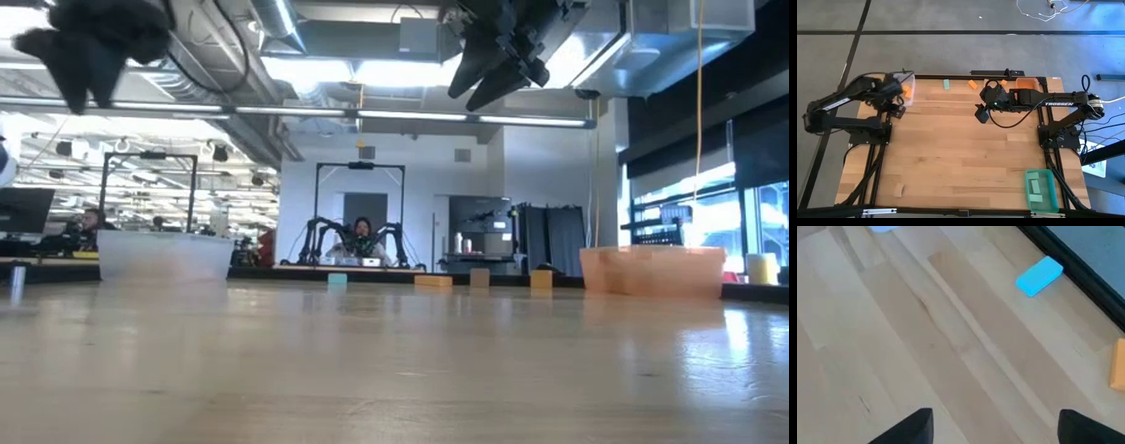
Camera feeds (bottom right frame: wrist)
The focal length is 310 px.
Query: Determine the physical width of the teal block seen at (1040, 276). In mm, please. Just the number.
Result: 33
